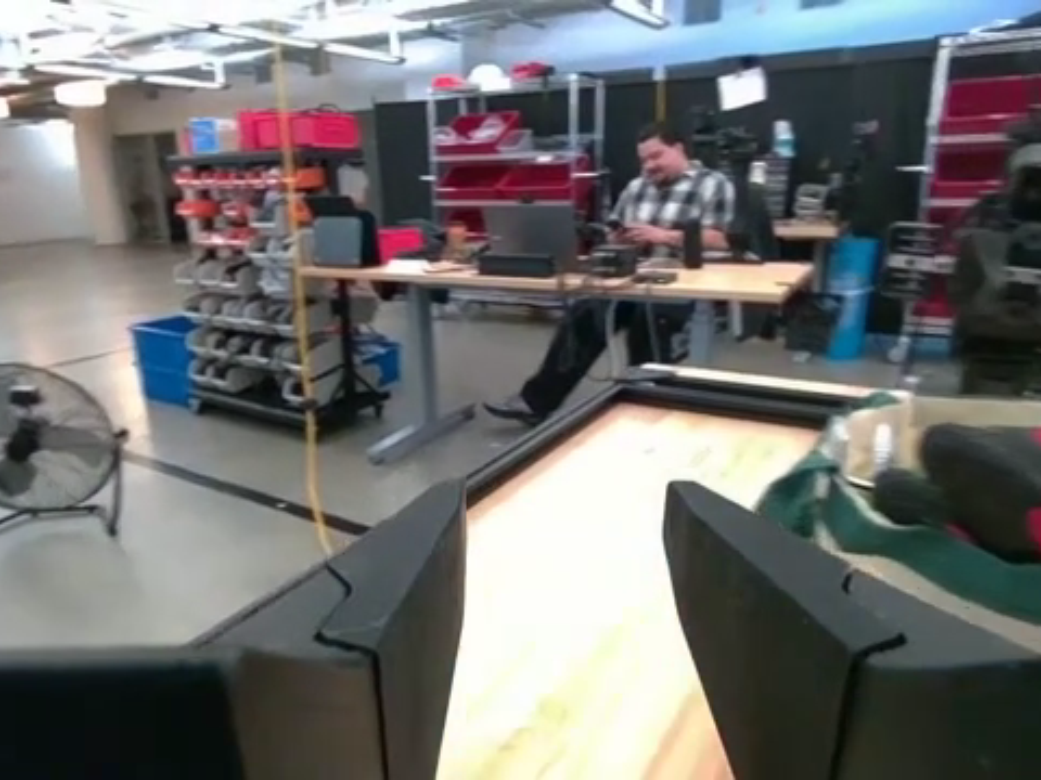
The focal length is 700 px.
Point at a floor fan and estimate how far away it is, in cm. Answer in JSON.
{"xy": [27, 443], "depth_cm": 225.4}
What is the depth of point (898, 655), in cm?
5.7
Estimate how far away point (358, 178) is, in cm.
298.9
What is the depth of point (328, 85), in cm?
531.1
